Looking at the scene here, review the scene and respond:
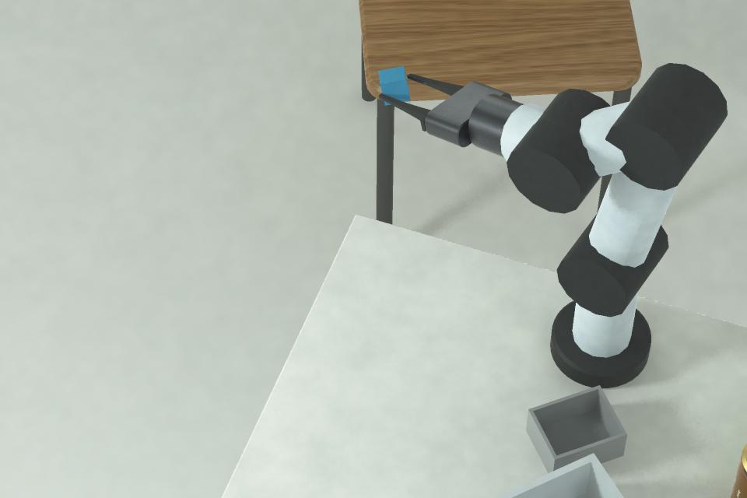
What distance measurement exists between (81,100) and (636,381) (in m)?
1.547

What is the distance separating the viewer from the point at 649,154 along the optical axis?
2.394 m

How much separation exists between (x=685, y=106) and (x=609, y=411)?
18.96 inches

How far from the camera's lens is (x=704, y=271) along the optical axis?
3.743 metres

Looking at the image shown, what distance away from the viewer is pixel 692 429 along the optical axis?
2.742m

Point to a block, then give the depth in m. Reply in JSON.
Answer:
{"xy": [394, 84], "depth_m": 2.651}

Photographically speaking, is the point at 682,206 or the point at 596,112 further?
the point at 682,206

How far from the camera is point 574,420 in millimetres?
2746

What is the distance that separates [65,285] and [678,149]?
1616 mm

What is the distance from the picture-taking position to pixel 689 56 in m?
4.050

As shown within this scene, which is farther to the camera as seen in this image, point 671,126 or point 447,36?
point 447,36

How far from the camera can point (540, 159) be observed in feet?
7.967

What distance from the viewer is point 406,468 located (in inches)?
106.53

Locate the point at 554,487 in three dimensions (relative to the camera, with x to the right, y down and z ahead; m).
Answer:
(0.221, 0.291, 2.628)

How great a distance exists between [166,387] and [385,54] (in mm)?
673

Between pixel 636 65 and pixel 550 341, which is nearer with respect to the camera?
pixel 550 341

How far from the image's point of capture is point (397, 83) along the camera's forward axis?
2651 mm

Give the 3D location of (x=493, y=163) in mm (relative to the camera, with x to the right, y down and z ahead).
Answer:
(217, -154, 3889)
